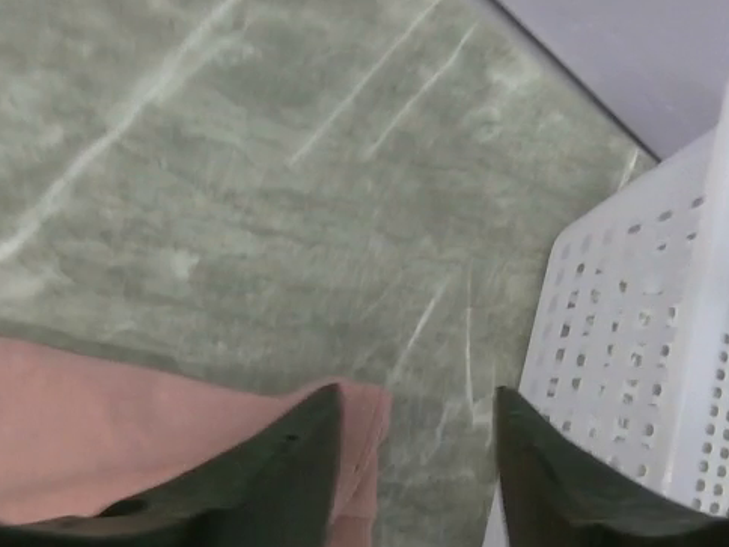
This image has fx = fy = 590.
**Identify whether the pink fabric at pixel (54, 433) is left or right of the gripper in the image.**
left

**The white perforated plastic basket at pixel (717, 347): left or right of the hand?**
right

